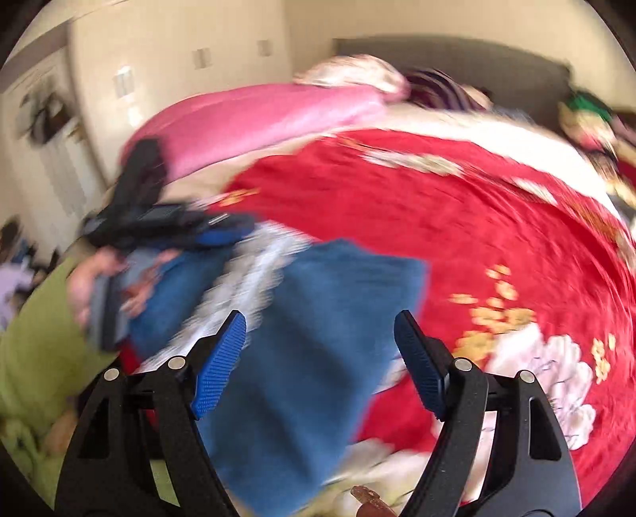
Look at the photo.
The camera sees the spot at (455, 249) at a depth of 247 millimetres.
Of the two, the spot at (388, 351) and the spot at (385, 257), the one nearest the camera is the spot at (388, 351).
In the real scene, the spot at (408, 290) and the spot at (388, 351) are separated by 52 millimetres, point to point.
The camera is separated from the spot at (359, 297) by 190 millimetres.
